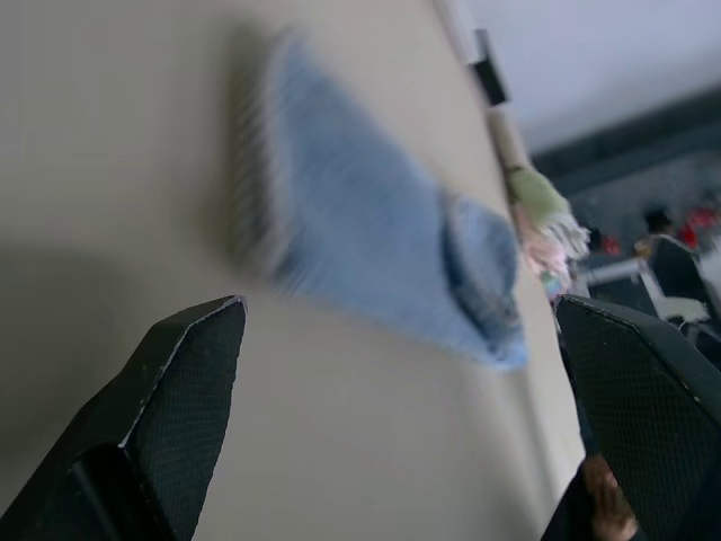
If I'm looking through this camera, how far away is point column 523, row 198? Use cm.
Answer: Approx. 72 centimeters
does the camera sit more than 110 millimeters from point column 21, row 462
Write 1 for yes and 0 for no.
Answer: 0
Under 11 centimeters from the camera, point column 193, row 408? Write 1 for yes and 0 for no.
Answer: 1
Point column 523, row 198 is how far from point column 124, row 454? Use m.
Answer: Approx. 0.74 meters
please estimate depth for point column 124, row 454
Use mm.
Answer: Approx. 55 millimeters
